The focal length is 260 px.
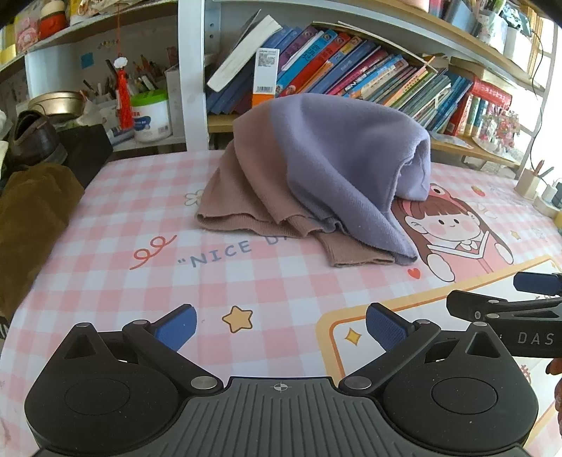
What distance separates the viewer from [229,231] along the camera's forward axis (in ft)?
0.966

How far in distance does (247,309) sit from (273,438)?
18.2cm

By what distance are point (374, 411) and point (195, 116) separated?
47.9cm

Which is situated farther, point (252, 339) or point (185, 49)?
point (185, 49)

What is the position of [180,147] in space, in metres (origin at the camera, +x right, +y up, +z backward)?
(-0.199, 0.186, -0.466)

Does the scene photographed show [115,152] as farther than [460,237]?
Yes

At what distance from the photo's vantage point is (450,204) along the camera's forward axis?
389 mm

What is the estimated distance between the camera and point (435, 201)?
15.20 inches

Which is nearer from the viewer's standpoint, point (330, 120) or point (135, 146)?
point (330, 120)

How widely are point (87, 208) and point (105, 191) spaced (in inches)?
1.82

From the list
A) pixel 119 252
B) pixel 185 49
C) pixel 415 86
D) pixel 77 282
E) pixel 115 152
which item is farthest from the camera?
pixel 415 86

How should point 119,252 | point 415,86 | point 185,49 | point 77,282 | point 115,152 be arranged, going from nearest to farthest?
1. point 77,282
2. point 119,252
3. point 185,49
4. point 115,152
5. point 415,86

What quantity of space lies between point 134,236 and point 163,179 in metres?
0.130

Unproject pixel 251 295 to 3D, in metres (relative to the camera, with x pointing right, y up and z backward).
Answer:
(-0.028, -0.048, -0.234)

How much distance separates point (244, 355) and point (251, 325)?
2.8 cm

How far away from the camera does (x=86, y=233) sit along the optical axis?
27.4 cm

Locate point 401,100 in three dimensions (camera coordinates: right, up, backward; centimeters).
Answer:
(31.7, 37.7, -57.1)

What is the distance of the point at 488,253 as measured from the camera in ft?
0.990

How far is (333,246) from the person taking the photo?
0.924 feet

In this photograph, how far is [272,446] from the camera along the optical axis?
4.2 cm

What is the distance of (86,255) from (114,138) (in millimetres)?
297

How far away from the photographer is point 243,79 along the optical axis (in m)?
0.455

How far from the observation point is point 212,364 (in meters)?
0.184
